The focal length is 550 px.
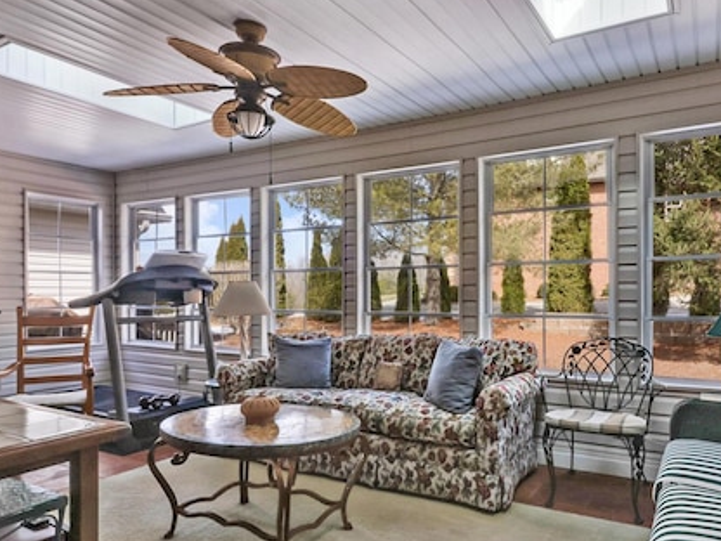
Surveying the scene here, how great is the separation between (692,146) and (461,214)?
1691 mm

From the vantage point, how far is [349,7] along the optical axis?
2.86m

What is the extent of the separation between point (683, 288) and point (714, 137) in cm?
99

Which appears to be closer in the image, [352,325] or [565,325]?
[565,325]

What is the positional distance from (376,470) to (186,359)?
3328 millimetres

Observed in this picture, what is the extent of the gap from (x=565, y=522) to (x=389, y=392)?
154 centimetres

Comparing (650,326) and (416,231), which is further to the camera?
(416,231)

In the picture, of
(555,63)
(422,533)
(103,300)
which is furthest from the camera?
(103,300)

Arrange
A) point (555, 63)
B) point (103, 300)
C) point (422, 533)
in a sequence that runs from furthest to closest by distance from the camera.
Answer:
1. point (103, 300)
2. point (555, 63)
3. point (422, 533)

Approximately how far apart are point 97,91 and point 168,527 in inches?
126

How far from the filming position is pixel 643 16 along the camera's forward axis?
2.77 metres

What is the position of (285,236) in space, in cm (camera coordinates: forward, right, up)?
(560, -71, 33)

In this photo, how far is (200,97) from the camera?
426cm

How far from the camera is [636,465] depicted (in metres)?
3.05

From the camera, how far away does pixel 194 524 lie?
9.88 feet

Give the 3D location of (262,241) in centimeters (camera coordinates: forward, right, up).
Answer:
(568, -94, 28)

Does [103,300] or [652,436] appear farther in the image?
[103,300]

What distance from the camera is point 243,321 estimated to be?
15.4ft

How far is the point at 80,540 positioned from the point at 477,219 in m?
3.33

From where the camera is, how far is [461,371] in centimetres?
355

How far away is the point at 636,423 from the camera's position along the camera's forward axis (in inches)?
117

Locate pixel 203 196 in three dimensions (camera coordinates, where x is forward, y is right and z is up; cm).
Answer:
(620, -163, 77)

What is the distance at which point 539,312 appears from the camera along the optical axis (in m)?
4.02
